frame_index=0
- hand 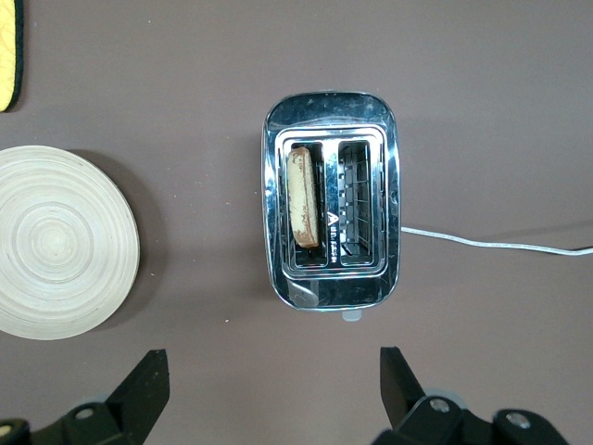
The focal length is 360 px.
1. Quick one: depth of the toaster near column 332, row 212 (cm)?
40.2
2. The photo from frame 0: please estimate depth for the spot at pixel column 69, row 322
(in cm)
57.3
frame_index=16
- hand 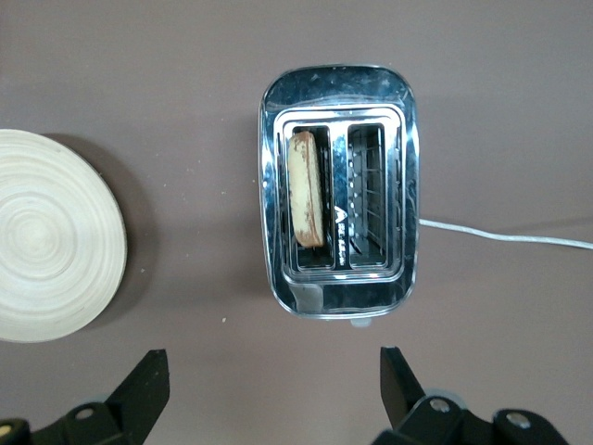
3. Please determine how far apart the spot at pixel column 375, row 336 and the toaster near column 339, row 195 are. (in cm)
30.3
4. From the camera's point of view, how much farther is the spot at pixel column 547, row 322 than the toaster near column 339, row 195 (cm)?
20.3
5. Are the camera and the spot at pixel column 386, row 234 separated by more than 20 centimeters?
Yep
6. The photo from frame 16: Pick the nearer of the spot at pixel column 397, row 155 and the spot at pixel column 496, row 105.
spot at pixel column 397, row 155
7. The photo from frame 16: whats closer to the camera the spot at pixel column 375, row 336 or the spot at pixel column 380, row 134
spot at pixel column 380, row 134
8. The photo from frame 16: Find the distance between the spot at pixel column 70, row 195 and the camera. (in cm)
50.6
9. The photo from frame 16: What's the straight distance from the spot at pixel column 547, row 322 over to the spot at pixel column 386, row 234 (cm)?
38.1
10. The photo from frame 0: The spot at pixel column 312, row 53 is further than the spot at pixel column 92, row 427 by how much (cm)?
46.1
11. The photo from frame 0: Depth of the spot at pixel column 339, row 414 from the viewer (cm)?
61.4
